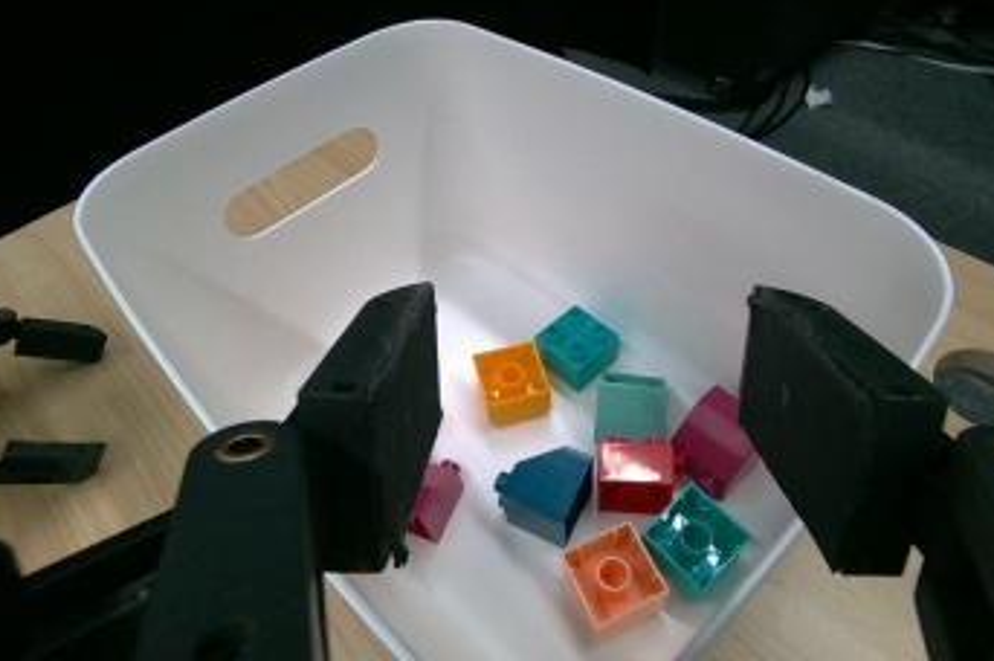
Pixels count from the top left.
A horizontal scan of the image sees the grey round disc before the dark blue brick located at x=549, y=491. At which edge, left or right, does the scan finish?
left
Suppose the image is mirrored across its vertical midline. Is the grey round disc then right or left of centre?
left
